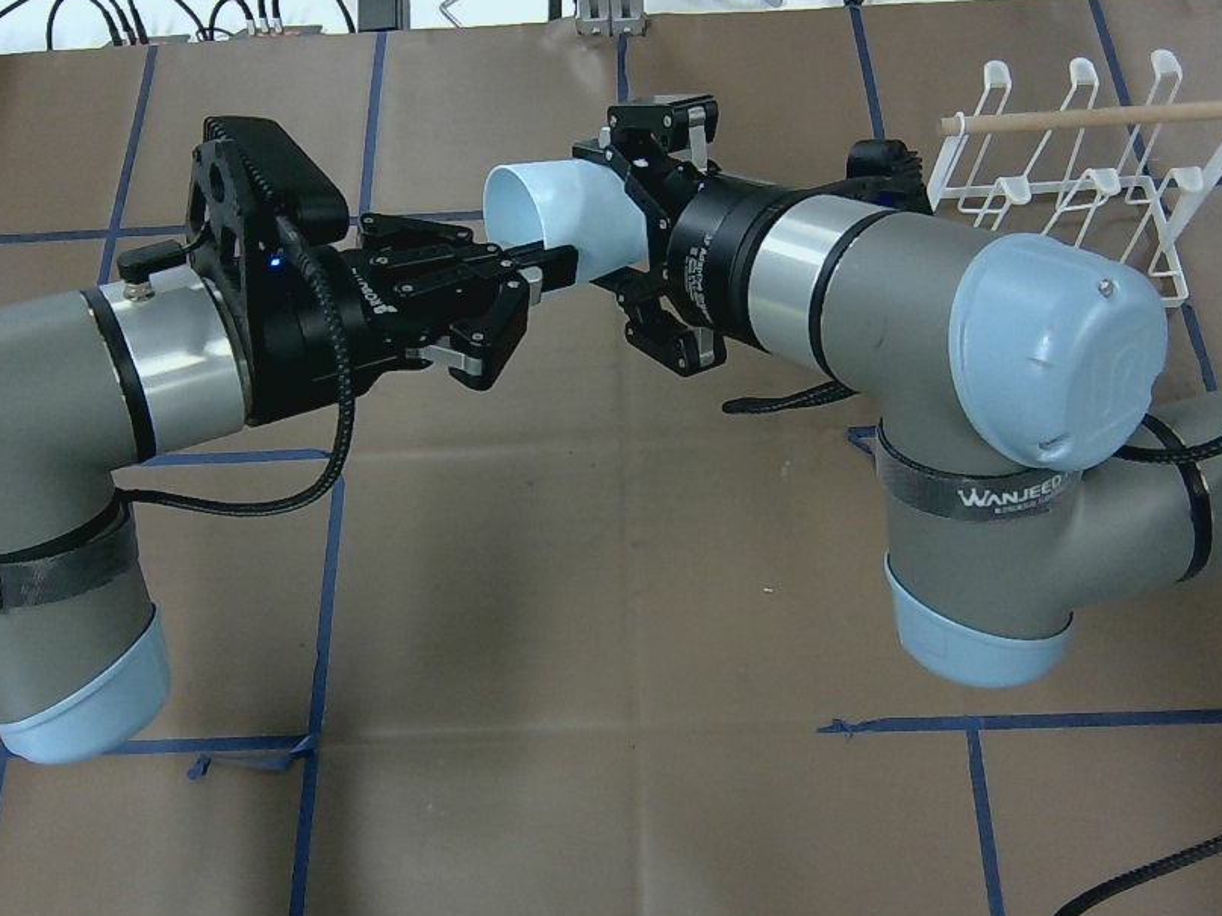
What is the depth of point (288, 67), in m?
1.085
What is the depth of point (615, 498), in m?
0.864
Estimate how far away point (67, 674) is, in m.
0.442
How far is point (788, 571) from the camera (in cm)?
83.0
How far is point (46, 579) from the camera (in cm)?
42.3
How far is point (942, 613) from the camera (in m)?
0.439
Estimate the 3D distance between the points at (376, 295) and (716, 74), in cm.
66.3
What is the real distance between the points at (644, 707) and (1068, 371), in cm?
51.2
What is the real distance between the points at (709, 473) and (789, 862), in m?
0.301
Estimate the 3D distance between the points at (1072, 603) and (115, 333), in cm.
40.0
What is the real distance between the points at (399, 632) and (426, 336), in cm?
40.5
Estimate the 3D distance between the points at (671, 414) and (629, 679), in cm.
22.8
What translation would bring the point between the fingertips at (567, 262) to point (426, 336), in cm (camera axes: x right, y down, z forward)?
-6.1, 4.8, -7.9
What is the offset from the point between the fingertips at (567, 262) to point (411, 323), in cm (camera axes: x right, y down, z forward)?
-6.8, 4.2, -7.7
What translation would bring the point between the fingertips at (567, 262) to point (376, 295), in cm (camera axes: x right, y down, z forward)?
-8.7, 2.8, -6.5
